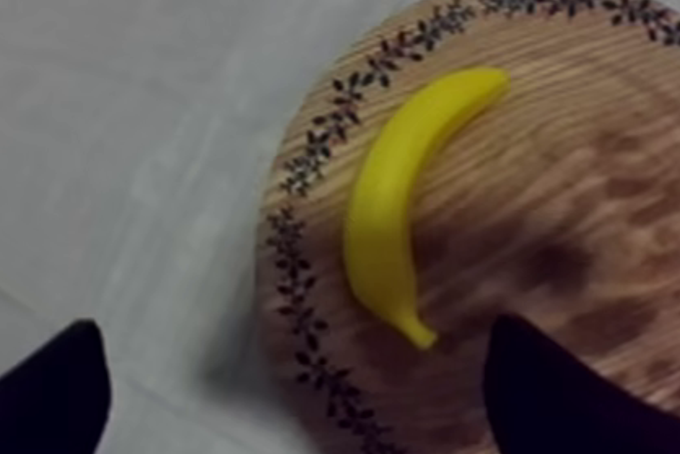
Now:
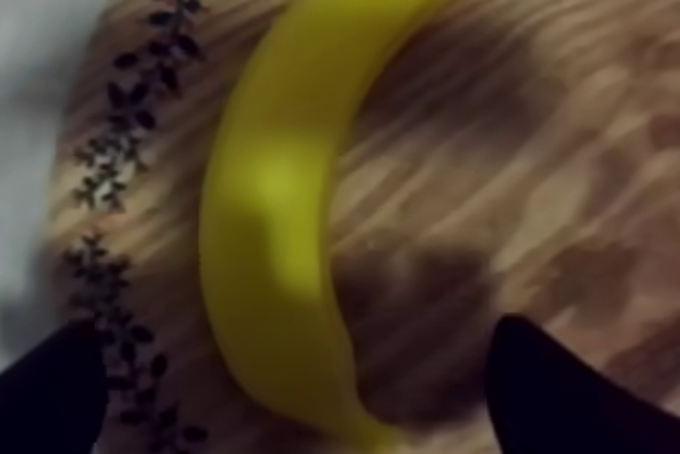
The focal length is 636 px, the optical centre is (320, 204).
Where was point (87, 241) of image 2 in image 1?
[282, 211]
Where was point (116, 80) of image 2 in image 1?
[312, 129]
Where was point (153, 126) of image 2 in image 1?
[329, 156]
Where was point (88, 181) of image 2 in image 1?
[289, 179]
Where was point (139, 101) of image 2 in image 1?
[323, 142]
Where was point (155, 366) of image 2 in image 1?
[307, 283]
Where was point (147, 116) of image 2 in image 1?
[326, 150]
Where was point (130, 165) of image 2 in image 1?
[314, 174]
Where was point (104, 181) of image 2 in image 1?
[298, 180]
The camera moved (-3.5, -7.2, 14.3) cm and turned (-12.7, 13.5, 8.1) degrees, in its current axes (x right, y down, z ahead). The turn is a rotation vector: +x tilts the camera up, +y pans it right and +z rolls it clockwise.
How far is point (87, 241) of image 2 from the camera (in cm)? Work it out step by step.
In image 1: (282, 211)
Lens distortion: too large to triangulate
Estimated depth ≈ 17.5 cm
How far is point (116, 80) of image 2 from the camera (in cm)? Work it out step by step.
In image 1: (312, 129)
Lens distortion: too large to triangulate
Estimated depth ≈ 17.5 cm
